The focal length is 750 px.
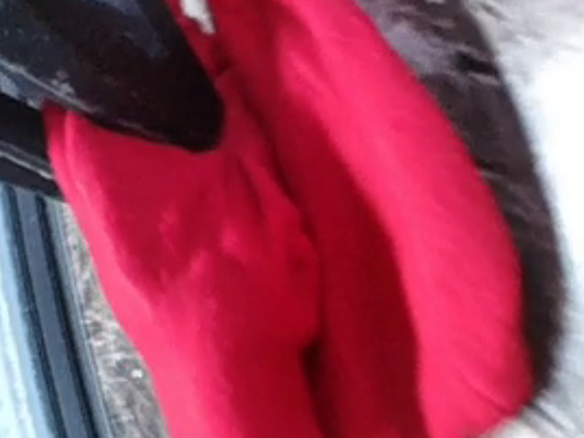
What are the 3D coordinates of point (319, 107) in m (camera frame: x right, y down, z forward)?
(0.003, -0.014, 0.096)

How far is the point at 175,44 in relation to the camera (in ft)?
0.35

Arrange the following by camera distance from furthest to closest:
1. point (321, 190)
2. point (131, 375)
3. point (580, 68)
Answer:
point (131, 375) → point (321, 190) → point (580, 68)

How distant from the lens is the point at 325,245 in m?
0.10

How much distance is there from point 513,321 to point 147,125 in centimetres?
5.3

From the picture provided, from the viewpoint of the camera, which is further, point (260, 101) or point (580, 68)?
point (260, 101)

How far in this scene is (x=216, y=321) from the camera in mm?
88

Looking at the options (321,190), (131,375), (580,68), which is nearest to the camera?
(580,68)

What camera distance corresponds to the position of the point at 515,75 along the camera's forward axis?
82mm

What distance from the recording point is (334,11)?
0.09 m

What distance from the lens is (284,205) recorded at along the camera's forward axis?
0.10 meters

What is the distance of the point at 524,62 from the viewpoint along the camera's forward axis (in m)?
0.08

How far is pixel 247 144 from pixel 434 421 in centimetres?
4.6

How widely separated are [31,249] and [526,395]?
0.19 meters

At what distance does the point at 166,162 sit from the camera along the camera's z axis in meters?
0.10

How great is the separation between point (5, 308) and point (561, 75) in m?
0.22

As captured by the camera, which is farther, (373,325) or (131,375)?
(131,375)

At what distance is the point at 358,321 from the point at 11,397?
0.690 ft

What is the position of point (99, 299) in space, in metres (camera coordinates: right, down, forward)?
(-0.050, 0.020, 0.187)

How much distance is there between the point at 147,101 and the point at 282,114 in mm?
18

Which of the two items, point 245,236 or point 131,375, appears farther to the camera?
point 131,375

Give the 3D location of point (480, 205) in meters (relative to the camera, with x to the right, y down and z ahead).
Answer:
(0.021, -0.002, 0.081)

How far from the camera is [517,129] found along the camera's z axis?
8.2cm
